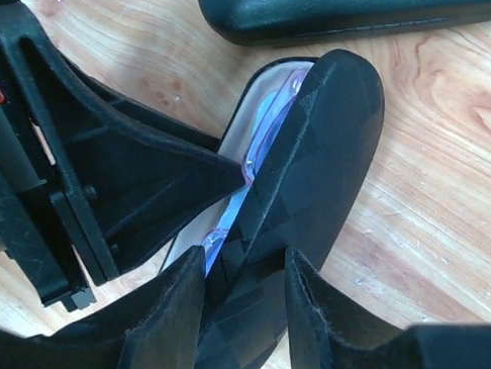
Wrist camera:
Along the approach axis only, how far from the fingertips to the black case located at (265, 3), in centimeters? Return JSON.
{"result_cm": 10.3}
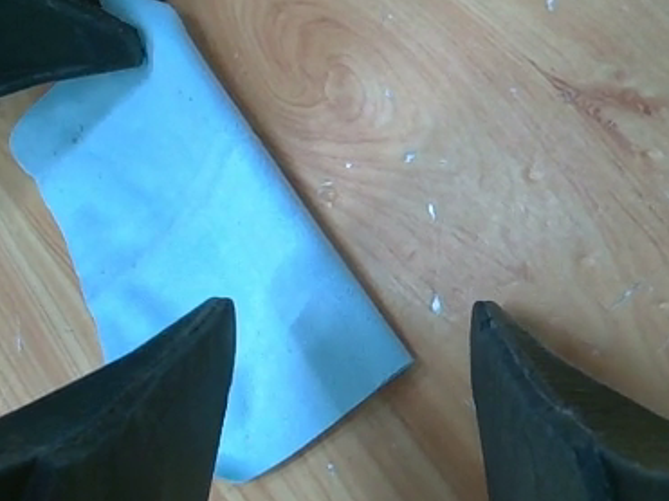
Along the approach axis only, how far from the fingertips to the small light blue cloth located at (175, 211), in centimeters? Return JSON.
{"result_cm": 4.6}
